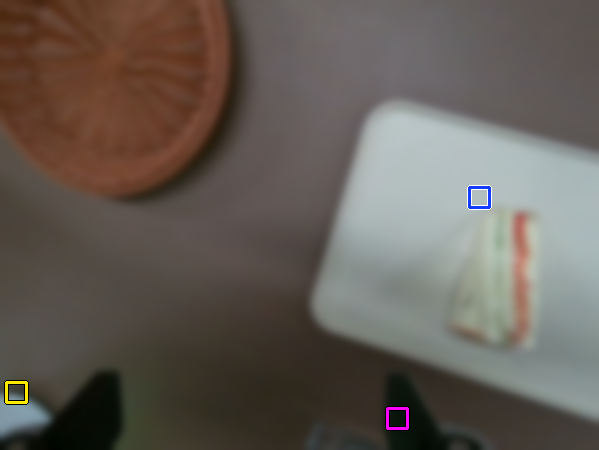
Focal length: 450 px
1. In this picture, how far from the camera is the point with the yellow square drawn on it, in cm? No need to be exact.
64 centimetres.
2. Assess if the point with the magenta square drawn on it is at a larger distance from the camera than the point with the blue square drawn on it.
No.
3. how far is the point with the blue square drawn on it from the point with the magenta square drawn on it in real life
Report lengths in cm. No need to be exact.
39 centimetres.
